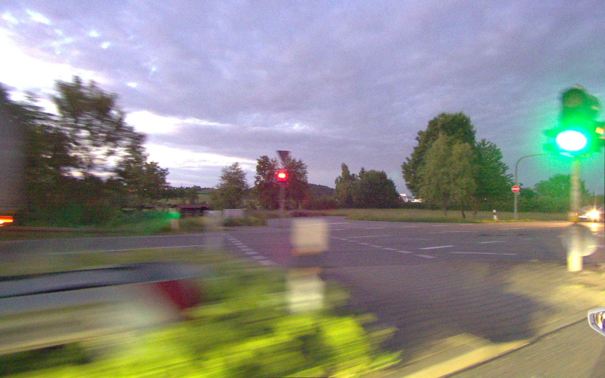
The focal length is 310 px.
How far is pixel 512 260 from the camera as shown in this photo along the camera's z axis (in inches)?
268

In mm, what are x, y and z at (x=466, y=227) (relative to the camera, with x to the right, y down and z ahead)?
(9931, 2124, 19008)

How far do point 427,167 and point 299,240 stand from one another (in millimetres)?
28176

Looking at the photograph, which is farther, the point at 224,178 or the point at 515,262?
the point at 224,178

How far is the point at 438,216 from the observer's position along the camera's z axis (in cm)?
2550

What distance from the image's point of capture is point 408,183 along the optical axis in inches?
1492

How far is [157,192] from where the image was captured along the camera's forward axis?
61.4 meters

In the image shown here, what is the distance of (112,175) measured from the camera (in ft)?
52.6

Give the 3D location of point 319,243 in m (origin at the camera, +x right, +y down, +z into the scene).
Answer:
(0.48, 1.69, 10.45)

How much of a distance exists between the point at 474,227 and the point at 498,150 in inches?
818

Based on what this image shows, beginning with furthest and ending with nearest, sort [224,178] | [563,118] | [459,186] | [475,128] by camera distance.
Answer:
[224,178]
[475,128]
[459,186]
[563,118]

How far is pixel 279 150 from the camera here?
59.9 feet

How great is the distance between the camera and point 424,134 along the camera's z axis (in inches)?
1475

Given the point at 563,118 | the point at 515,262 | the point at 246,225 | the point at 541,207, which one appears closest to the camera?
the point at 563,118

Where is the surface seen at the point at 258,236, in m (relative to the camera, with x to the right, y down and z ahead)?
(-1.89, 1.76, 12.64)

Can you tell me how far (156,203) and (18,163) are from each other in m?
61.8

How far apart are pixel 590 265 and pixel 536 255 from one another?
1967 mm

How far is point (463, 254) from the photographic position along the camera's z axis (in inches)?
324

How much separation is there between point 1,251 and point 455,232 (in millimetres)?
16784

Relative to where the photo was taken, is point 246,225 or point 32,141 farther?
point 246,225

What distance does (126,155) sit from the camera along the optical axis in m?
15.8

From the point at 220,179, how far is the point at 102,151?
55.4 meters
